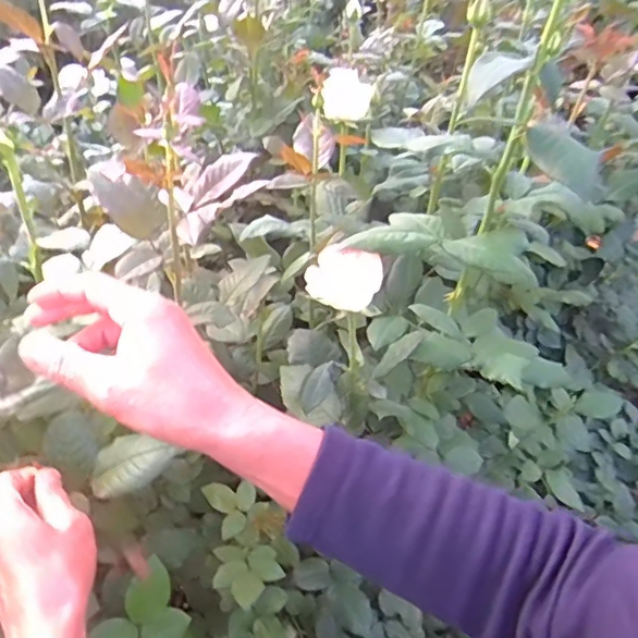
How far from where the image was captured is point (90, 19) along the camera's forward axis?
96.0cm

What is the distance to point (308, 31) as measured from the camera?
1.194 meters

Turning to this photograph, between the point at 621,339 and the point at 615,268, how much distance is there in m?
0.177

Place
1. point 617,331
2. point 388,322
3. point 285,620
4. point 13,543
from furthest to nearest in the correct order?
point 617,331 → point 285,620 → point 388,322 → point 13,543

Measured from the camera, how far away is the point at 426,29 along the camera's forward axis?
1072 millimetres

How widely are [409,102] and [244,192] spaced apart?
1.951 ft

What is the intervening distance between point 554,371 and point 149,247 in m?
0.434

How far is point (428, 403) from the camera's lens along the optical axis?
2.260ft

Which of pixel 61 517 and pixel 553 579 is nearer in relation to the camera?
pixel 553 579

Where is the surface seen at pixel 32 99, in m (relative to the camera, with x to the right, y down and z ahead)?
(-0.386, -0.296, 0.827)

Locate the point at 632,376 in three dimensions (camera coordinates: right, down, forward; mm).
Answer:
(627, 114, 1229)

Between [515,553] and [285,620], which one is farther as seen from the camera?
[285,620]

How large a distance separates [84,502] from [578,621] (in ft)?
1.208

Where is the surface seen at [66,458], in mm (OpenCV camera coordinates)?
(-210, 116, 511)

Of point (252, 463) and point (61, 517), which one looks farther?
point (61, 517)

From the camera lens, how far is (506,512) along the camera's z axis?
382mm

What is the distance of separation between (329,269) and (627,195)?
0.723 metres

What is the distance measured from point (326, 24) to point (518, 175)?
30.97 inches

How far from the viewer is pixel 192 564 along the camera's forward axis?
0.649 meters

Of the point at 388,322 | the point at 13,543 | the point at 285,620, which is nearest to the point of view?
the point at 13,543

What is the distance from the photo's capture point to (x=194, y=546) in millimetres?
650

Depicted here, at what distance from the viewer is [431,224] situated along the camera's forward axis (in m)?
0.550

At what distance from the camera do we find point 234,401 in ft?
1.172
